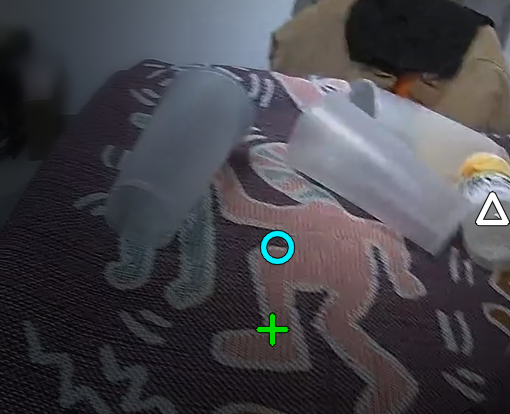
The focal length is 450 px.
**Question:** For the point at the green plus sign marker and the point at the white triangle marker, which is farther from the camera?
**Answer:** the point at the white triangle marker

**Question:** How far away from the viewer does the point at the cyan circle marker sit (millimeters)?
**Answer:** approximately 334 mm

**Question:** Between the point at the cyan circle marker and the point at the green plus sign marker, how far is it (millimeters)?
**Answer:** approximately 79 mm

